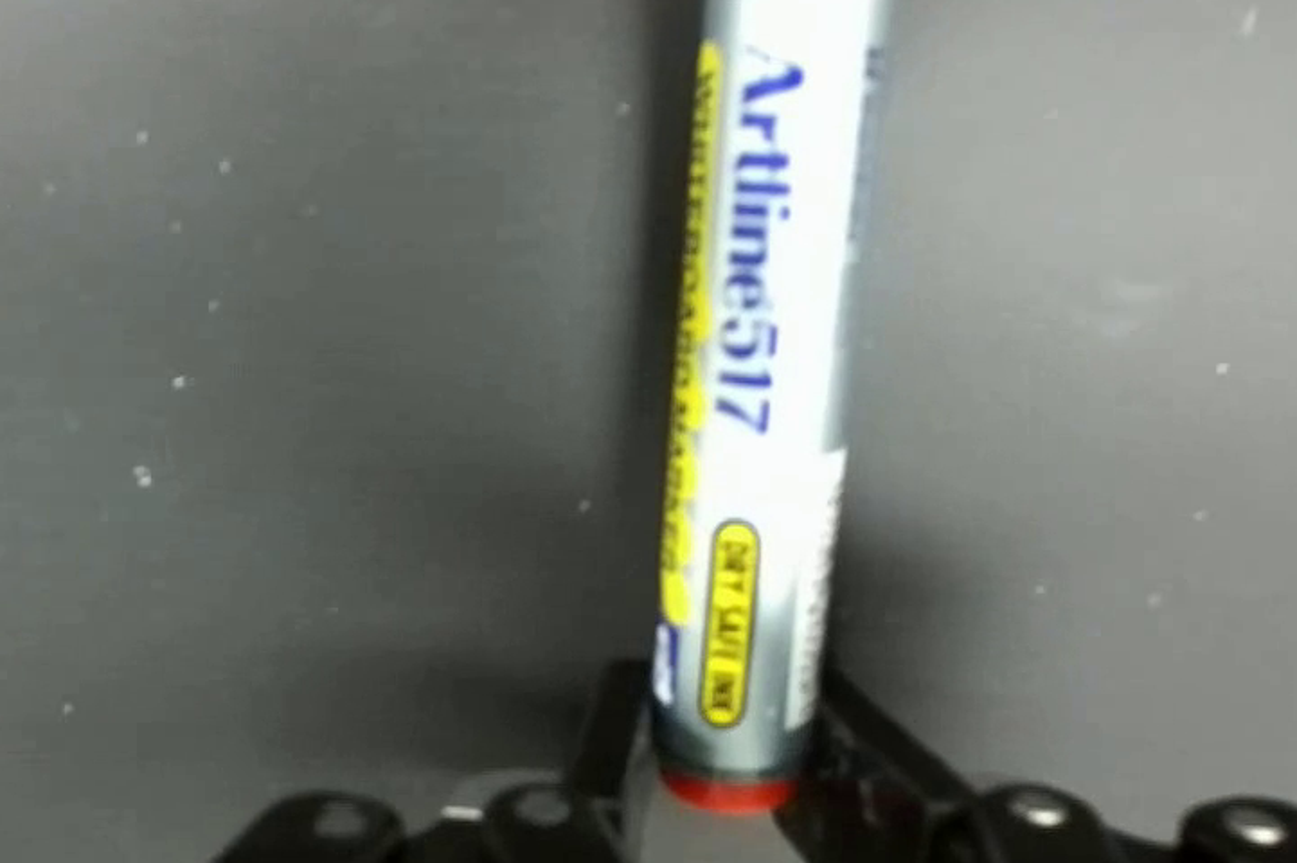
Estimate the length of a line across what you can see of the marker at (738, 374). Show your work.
Real span ≈ 1.8 cm
Edge pixels: (674, 368), (847, 385)
Apparent span = √((847 - 674)² + (385 - 368)²) = 174 px
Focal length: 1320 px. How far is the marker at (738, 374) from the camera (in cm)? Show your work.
Distance = focal length × real span / apparent span = 1320 × 1.8 / 174 = 13.7 cm
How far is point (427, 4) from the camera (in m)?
0.139
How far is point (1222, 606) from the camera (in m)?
0.170
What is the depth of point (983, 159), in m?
0.147
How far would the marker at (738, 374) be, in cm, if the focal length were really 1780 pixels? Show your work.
Distance = focal length × real span / apparent span = 1780 × 1.8 / 174 = 18.4 cm
